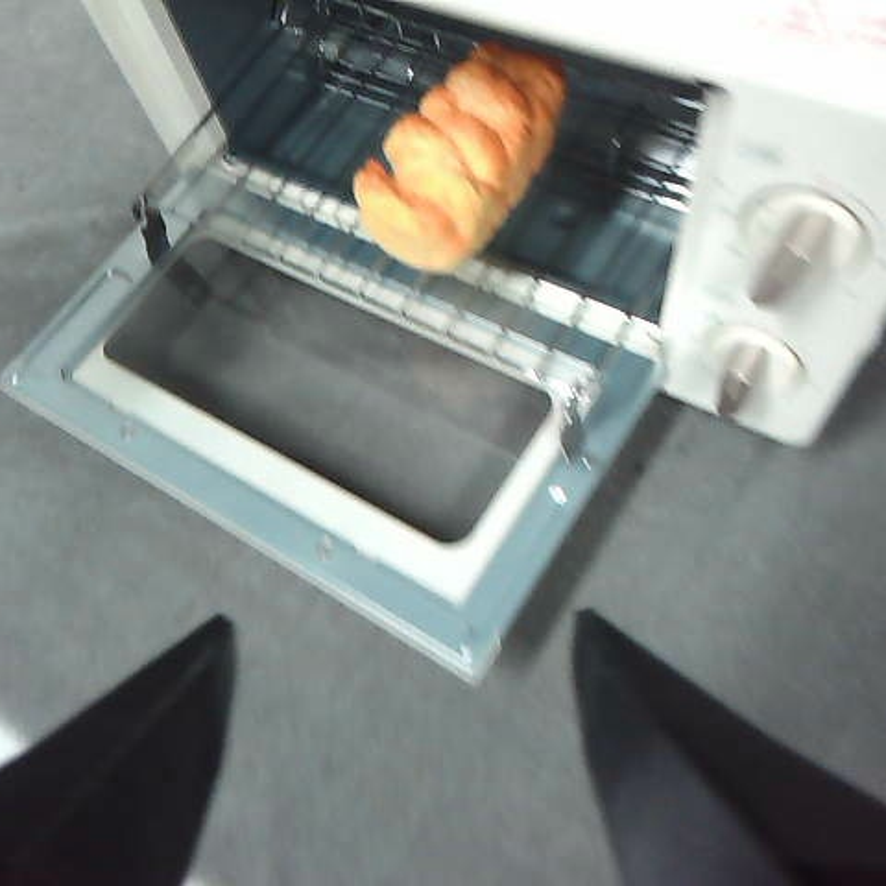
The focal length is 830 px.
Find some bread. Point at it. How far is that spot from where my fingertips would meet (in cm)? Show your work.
Where the fingertips would meet: at (405, 640), depth ~ 12.3 cm
Bread: at (464, 157), depth ~ 33.7 cm
Forward = object depth - fingertip depth = 33.7 - 12.3 = 21.4 cm
Right of the fingertips ~ 2.5 cm
Down from the fingertips ~ -14.4 cm
Total distance = sqrt(forward**2 + right**2 + down**2) = sqrt(21.4**2 + 2.5**2 + (-14.4)**2) = 25.9 cm
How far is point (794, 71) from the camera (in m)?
0.217
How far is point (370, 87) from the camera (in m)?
0.479
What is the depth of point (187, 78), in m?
0.421
